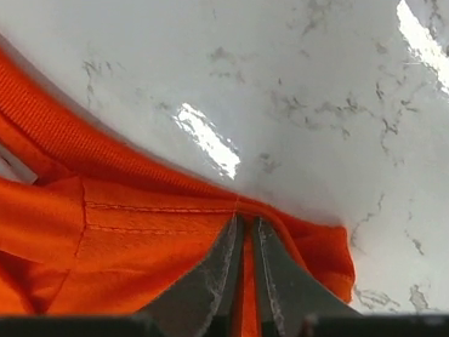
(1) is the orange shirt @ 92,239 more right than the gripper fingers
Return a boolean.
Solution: False
